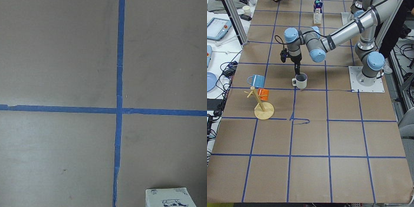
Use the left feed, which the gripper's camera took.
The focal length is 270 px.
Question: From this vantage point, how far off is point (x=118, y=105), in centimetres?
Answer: about 47.4 centimetres

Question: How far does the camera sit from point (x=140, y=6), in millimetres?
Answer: about 453 millimetres

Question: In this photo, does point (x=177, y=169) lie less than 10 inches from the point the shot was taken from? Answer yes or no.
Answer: no

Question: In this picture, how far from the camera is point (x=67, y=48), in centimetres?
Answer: about 47.1 centimetres

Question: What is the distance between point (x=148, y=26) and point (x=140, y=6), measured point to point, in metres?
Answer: about 0.036 metres

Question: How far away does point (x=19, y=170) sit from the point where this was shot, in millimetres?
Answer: about 501 millimetres

